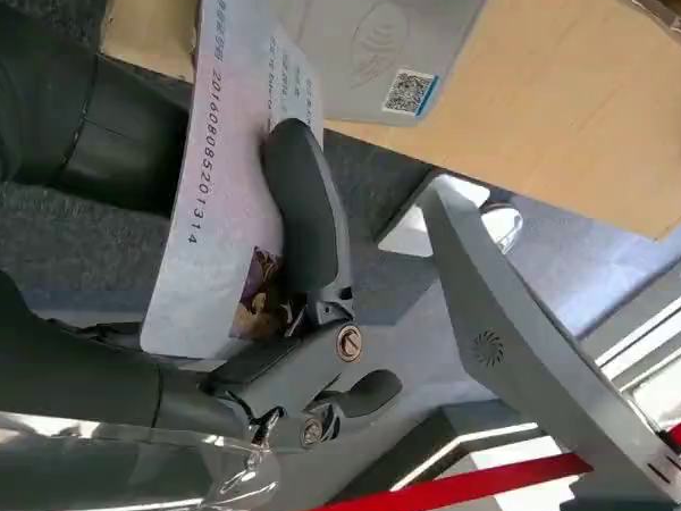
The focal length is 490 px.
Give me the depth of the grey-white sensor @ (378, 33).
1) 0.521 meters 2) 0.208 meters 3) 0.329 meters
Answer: 2
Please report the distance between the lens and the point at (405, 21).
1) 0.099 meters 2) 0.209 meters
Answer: 2
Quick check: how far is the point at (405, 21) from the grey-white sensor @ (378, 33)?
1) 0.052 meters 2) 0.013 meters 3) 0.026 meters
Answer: 2
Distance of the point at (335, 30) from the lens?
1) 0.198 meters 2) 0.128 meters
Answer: 1
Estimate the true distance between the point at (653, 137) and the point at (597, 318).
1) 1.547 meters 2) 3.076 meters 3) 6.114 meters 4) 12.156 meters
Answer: 2
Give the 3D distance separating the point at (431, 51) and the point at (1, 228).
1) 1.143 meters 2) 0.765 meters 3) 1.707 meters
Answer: 1
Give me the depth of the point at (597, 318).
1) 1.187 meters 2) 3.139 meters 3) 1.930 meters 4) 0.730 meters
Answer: 2
